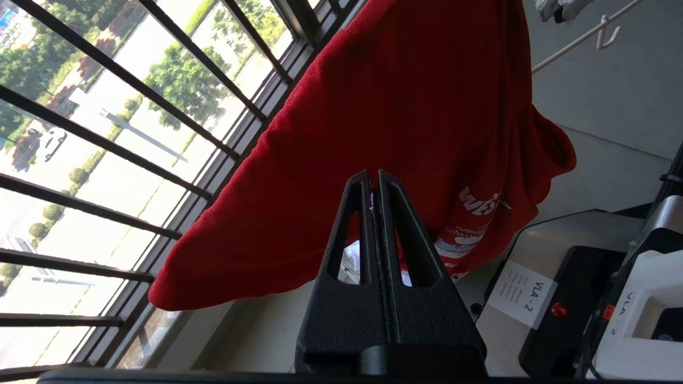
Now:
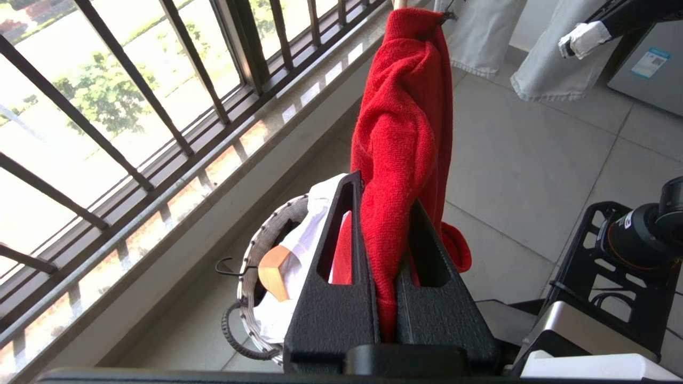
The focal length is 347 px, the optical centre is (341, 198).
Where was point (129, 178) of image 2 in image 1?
[218, 151]
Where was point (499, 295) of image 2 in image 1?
[602, 203]
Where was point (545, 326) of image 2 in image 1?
[655, 225]
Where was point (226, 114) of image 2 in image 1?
[286, 73]
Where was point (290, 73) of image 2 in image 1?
[339, 15]
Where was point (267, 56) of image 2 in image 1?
[313, 5]
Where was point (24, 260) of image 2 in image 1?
[163, 234]
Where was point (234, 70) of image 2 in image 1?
[286, 29]
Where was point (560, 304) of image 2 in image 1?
[674, 198]
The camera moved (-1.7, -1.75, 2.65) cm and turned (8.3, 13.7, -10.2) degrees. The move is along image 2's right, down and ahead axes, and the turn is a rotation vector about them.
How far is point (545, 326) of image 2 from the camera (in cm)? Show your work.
In image 1: (655, 225)
Lens distortion: small
With the camera's turn undone = (655, 225) rotated by (-8.3, -13.7, 10.2) degrees = (524, 310)
Disparity in x = 524 - 545 = -21 px
Pixels from centre = 524 - 341 = 183 px
Depth = (focal length · move right - pixels from centre · move ahead) / disparity = (347 · (-1.7) - 183 · 2.65) / (-21) = (-589.9 - 484.95) / (-21) = -1074.85 / (-21) = 51.2 cm
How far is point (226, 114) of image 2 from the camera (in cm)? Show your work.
In image 1: (286, 73)
Lens distortion: small
With the camera's turn undone = (286, 73) rotated by (-8.3, -13.7, 10.2) degrees = (220, 106)
Disparity in y = 106 - 114 = -8 px, too small to triangulate
Depth ≈ 90.1 cm
